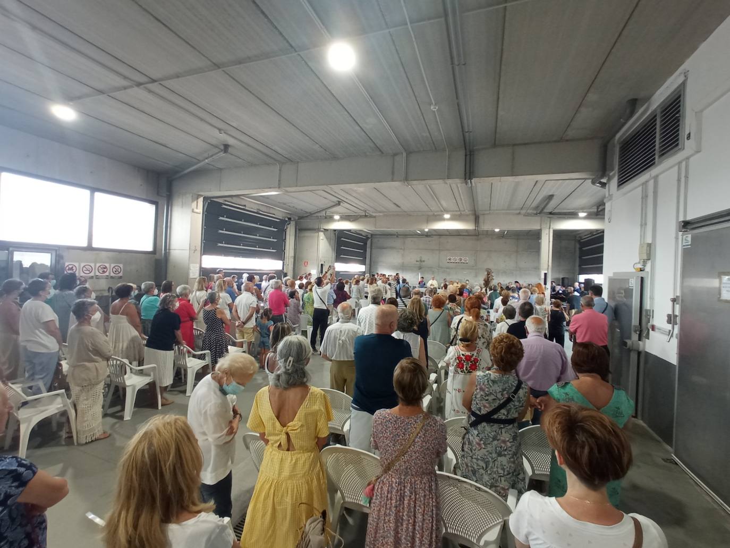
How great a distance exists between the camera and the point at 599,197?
31.6 feet

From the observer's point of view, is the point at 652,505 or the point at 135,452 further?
the point at 652,505

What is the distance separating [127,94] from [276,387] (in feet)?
17.9

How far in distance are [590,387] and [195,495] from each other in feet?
6.89

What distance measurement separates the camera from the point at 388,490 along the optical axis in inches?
63.4

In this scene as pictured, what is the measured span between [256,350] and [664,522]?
5941mm

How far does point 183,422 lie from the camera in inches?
43.9

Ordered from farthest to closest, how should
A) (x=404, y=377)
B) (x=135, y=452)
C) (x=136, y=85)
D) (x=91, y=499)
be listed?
(x=136, y=85) → (x=91, y=499) → (x=404, y=377) → (x=135, y=452)

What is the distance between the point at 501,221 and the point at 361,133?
30.3 ft

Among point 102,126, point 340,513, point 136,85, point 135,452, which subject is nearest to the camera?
point 135,452

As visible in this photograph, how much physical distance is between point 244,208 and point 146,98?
7.03 meters

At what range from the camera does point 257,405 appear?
1802mm

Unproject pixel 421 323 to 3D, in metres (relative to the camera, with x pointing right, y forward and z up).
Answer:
(0.62, 3.61, -0.54)

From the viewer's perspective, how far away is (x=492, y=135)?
229 inches

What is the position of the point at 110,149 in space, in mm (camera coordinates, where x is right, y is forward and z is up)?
(-5562, 7160, 2732)

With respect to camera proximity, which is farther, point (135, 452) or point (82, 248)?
point (82, 248)

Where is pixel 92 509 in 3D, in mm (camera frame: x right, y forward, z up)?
(-2021, 2424, -1747)

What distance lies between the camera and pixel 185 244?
8781mm

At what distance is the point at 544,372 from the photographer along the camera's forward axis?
2824 mm

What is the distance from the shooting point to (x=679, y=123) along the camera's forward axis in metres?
3.51

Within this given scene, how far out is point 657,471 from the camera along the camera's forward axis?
3186mm

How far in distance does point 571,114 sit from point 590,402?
182 inches

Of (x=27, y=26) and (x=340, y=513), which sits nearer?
(x=340, y=513)
